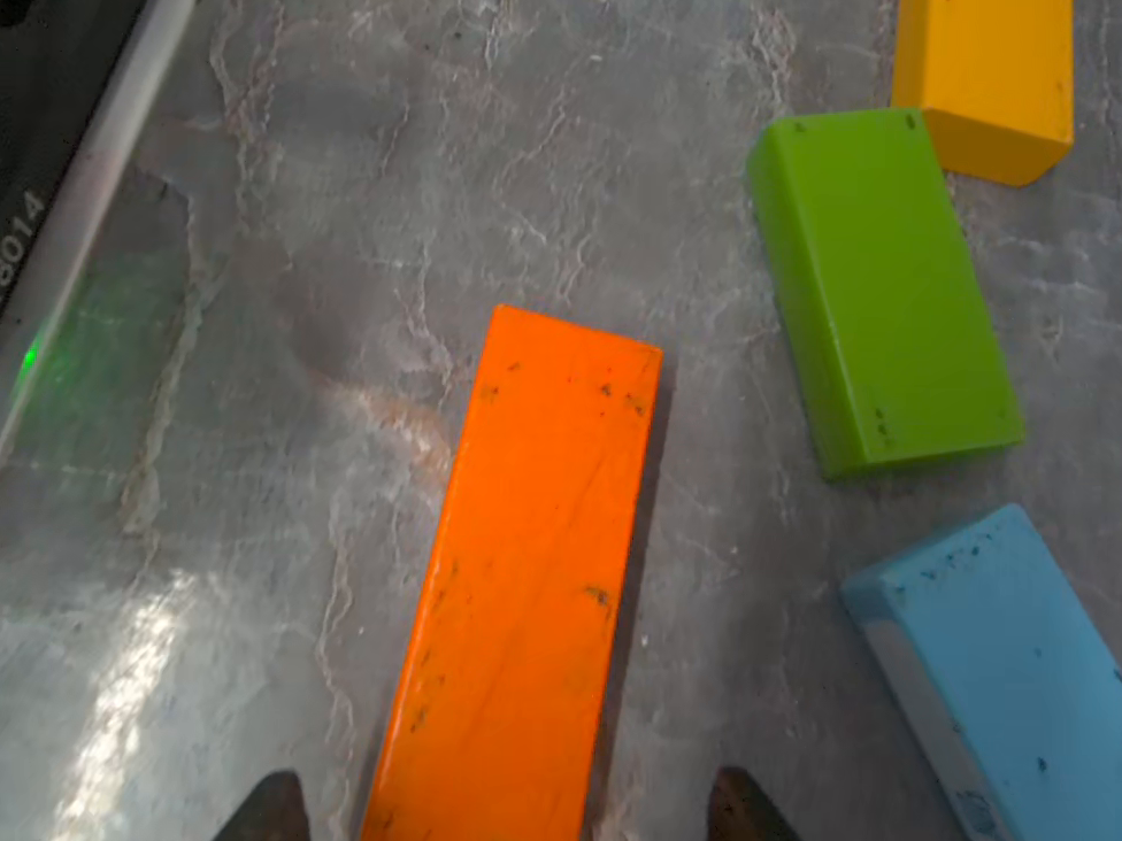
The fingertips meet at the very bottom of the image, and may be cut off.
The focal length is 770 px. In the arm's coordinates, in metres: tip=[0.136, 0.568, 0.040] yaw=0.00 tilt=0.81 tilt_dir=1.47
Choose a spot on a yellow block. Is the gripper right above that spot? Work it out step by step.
Yellow block: pixel (986, 4)
Going straight down, the gripper lands at: (504, 821)
Error right in the image ≈ 0.093 m
Error up in the image ≈ 0.134 m
Image right, in the arm's axes = (cos(yaw), sin(yaw)) = (cos(0.00), sin(0.00)) = (1.000, 0.000)
Image up, in the arm's axes = (-sin(yaw), cos(yaw)) = (0.000, 1.000)
Move = error right × image right + error up × image up = 0.093 × (1.000, 0.000) + 0.134 × (0.000, 1.000) = (0.093, 0.134) m
Goal = tip + move = (0.136, 0.568) + (0.093, 0.134) = (0.229, 0.702) m
Length of the move = √(0.093² + 0.134²) = 0.163 m
Lined up (within 0.02 m)? 0.163 ≥ 0.02, so no
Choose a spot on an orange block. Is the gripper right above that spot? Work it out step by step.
Orange block: pixel (532, 635)
Going straight down, the gripper lands at: (504, 821)
Error right in the image ≈ 0.004 m
Error up in the image ≈ 0.022 m
Image right, in the arm's axes = (cos(yaw), sin(yaw)) = (cos(0.00), sin(0.00)) = (1.000, 0.000)
Image up, in the arm's axes = (-sin(yaw), cos(yaw)) = (0.000, 1.000)
Move = error right × image right + error up × image up = 0.004 × (1.000, 0.000) + 0.022 × (0.000, 1.000) = (0.004, 0.022) m
Goal = tip + move = (0.136, 0.568) + (0.004, 0.022) = (0.140, 0.590) m
Length of the move = √(0.004² + 0.022²) = 0.022 m
Lined up (within 0.02 m)? 0.022 ≥ 0.02, so no
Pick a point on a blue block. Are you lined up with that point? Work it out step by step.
Blue block: pixel (1096, 802)
Going straight down, the gripper lands at: (504, 821)
Error right in the image ≈ 0.086 m
Error up in the image ≈ 0.001 m
Image right, in the arm's axes = (cos(yaw), sin(yaw)) = (cos(0.00), sin(0.00)) = (1.000, 0.000)
Image up, in the arm's axes = (-sin(yaw), cos(yaw)) = (0.000, 1.000)
Move = error right × image right + error up × image up = 0.086 × (1.000, 0.000) + 0.001 × (0.000, 1.000) = (0.086, 0.001) m
Goal = tip + move = (0.136, 0.568) + (0.086, 0.001) = (0.222, 0.569) m
Length of the move = √(0.086² + 0.001²) = 0.086 m
Lined up (within 0.02 m)? 0.086 ≥ 0.02, so no
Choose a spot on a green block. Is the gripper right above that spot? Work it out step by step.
Green block: pixel (882, 286)
Going straight down, the gripper lands at: (504, 821)
Error right in the image ≈ 0.064 m
Error up in the image ≈ 0.076 m
Image right, in the arm's axes = (cos(yaw), sin(yaw)) = (cos(0.00), sin(0.00)) = (1.000, 0.000)
Image up, in the arm's axes = (-sin(yaw), cos(yaw)) = (0.000, 1.000)
Move = error right × image right + error up × image up = 0.064 × (1.000, 0.000) + 0.076 × (0.000, 1.000) = (0.064, 0.076) m
Goal = tip + move = (0.136, 0.568) + (0.064, 0.076) = (0.200, 0.644) m
Length of the move = √(0.064² + 0.076²) = 0.099 m
Lined up (within 0.02 m)? 0.099 ≥ 0.02, so no
